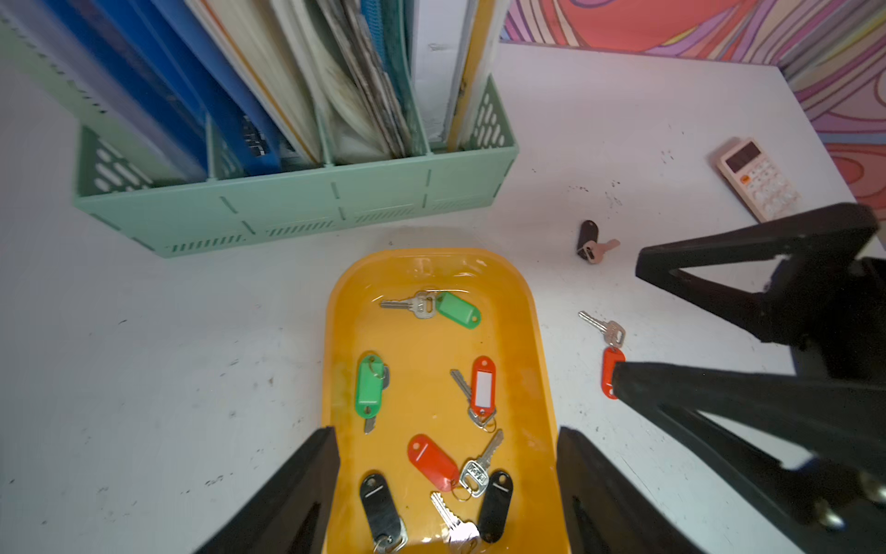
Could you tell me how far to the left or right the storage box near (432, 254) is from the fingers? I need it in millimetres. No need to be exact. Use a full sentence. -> The side-to-side move that centers the gripper on the storage box near (432, 254) is 10 mm to the left.
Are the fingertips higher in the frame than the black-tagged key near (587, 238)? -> No.
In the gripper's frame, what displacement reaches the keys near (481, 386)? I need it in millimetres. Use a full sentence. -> Go 34 mm to the right, 130 mm down and 150 mm forward.
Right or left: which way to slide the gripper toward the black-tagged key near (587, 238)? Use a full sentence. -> Relative to the end effector, the black-tagged key near (587, 238) falls on the right.
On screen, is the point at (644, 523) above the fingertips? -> No.
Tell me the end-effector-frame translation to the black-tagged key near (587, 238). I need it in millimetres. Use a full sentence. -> Shift 168 mm to the right, 43 mm down and 280 mm forward.
